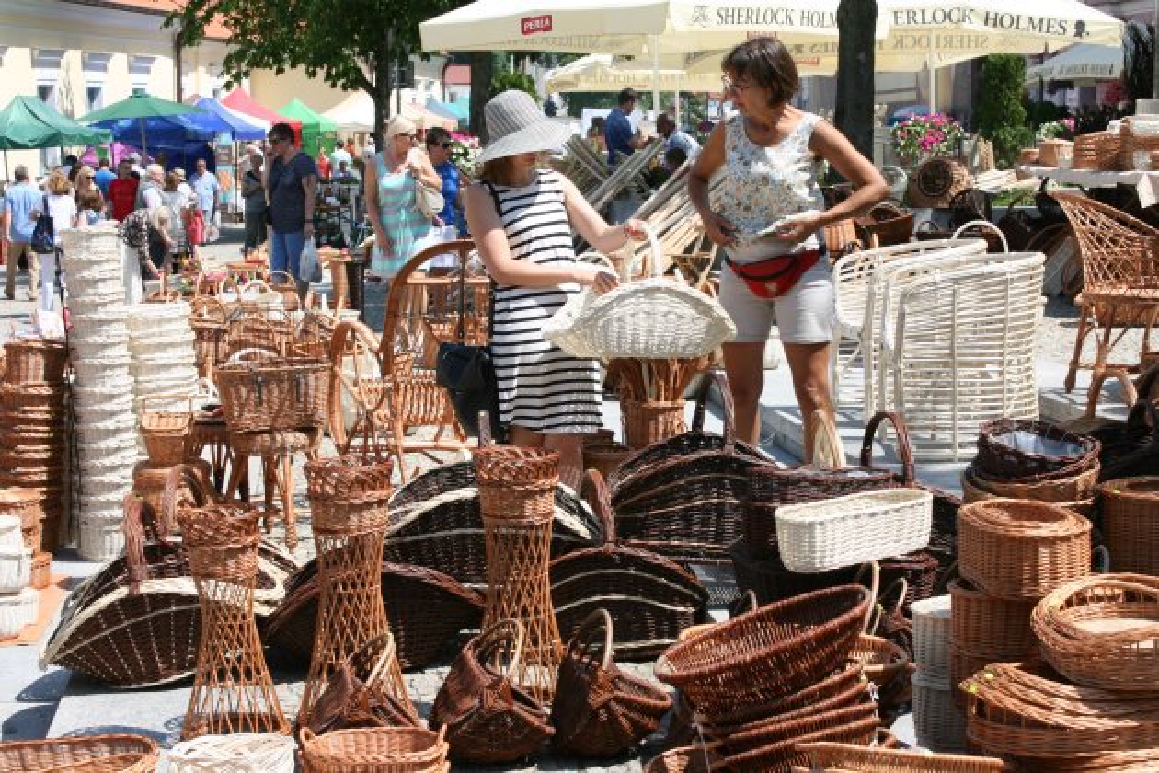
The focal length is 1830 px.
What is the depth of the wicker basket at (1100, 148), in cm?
1218.4
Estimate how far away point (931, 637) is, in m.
4.859
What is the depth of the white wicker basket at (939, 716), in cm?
482.4
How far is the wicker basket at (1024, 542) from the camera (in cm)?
454.3
